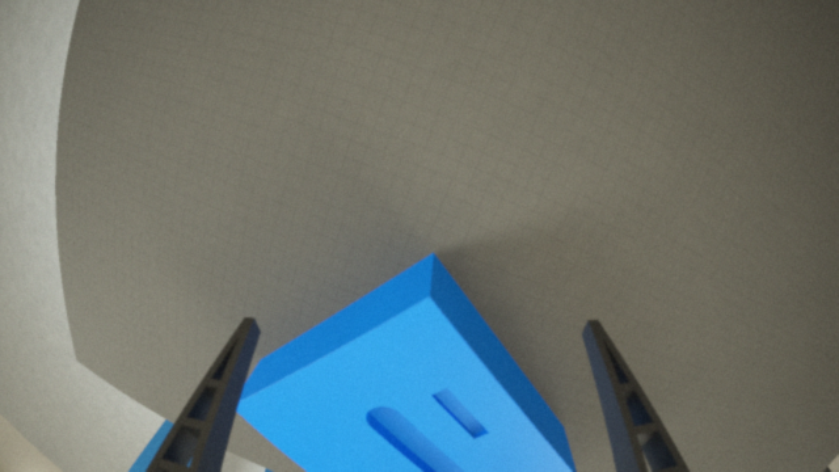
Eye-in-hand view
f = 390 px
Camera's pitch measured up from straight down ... 20°
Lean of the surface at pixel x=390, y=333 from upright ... 90°
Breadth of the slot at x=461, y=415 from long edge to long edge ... 1 cm
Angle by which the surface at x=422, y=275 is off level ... 90°
